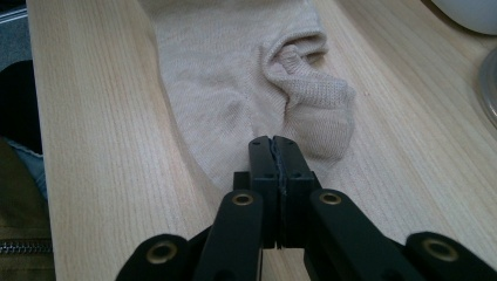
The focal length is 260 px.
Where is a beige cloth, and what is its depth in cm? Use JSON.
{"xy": [247, 90], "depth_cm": 11.5}
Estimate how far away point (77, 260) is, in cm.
10.4
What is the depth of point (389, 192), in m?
0.111
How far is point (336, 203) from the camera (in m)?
0.062
